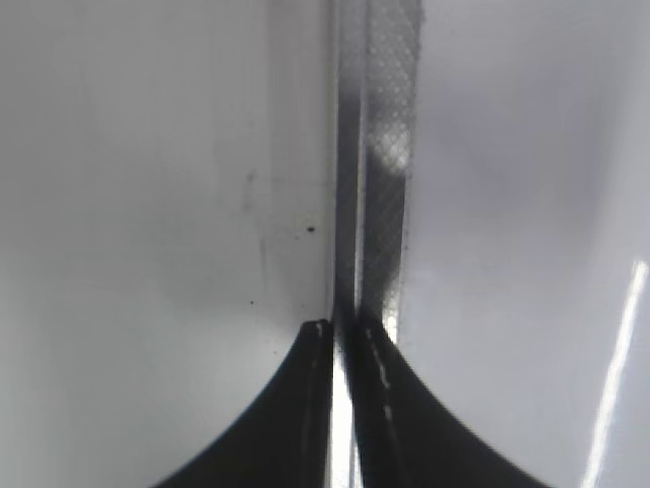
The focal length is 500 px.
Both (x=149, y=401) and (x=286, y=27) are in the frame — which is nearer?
(x=286, y=27)

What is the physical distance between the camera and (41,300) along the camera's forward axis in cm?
13.2

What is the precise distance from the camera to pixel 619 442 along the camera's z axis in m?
0.154

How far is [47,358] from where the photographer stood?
5.44 inches

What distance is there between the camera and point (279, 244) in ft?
0.425

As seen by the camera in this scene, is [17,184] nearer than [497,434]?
Yes

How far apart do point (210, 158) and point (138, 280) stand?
0.039m

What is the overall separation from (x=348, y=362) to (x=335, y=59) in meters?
0.077

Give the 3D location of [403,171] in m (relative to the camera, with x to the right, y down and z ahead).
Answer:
(0.019, -0.013, 0.120)

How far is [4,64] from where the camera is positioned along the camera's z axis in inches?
4.43

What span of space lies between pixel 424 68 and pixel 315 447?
81 millimetres

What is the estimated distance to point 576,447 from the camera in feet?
0.501

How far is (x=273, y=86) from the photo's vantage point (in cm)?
11.6

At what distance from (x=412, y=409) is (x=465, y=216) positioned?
59 millimetres

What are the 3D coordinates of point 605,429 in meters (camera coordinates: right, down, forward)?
(0.084, 0.061, 0.152)

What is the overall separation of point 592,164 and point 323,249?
6.9cm

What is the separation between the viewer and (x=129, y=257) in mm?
130

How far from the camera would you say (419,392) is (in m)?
0.086

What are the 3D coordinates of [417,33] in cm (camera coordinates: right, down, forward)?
(2.0, -4.2, 10.9)

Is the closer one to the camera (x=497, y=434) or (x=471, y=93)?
(x=471, y=93)

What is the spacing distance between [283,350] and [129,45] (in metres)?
0.087
